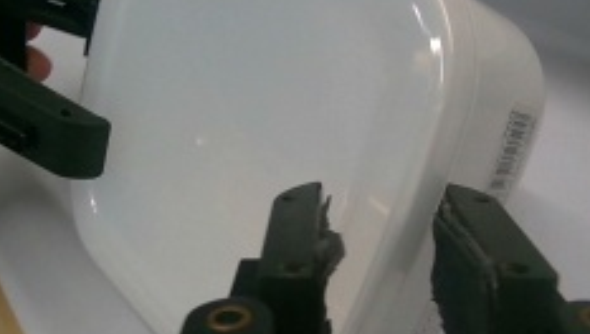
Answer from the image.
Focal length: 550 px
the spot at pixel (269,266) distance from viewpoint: 0.07 m
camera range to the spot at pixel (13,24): 0.23 m
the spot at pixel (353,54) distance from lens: 0.11 m
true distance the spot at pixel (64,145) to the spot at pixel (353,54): 0.10 m
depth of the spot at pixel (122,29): 0.20 m
